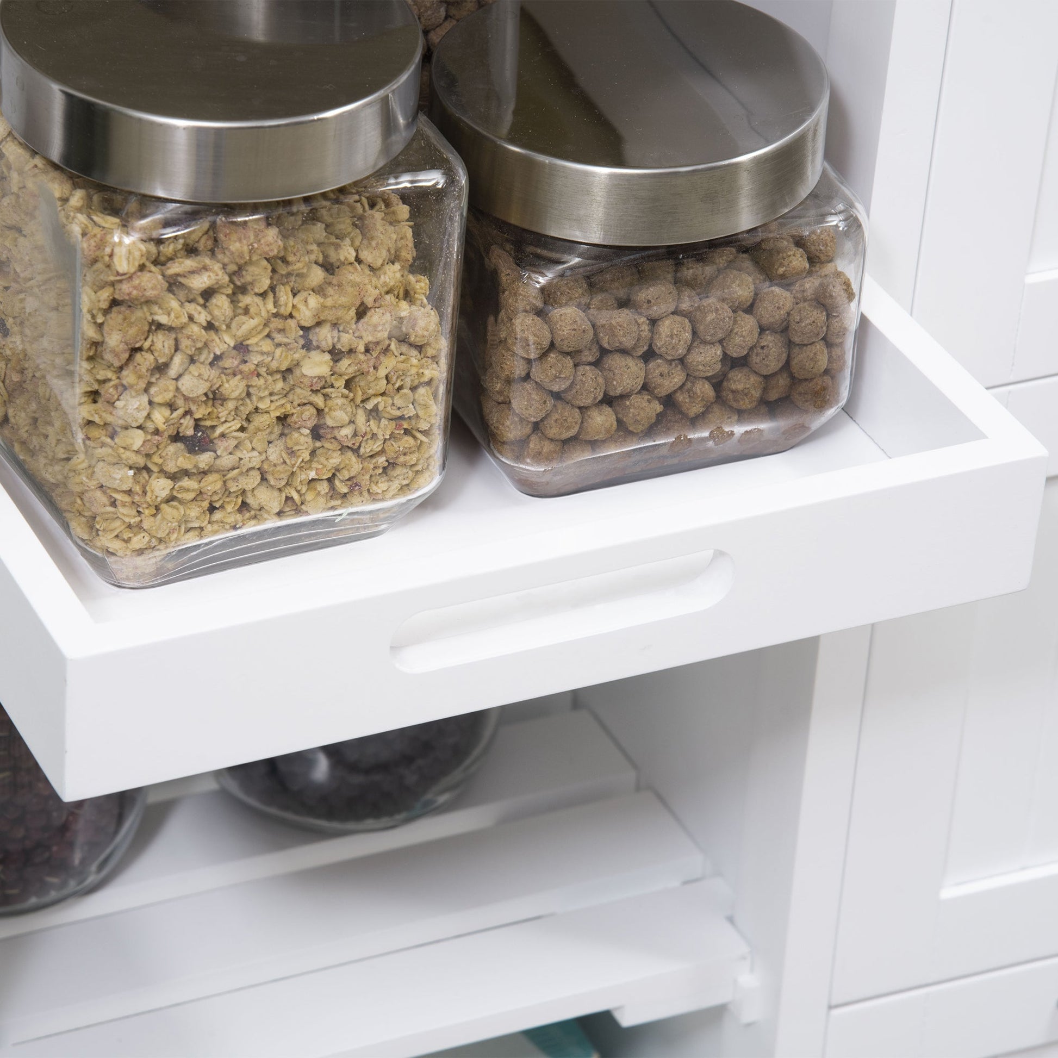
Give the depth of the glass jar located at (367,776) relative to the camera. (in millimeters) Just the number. 844
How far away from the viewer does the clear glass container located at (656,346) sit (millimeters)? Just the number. 611
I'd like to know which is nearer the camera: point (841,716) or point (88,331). point (88,331)
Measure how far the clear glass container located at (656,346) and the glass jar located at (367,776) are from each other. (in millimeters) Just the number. 290
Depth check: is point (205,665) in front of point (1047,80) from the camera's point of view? yes
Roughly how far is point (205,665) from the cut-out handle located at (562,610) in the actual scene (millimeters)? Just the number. 114
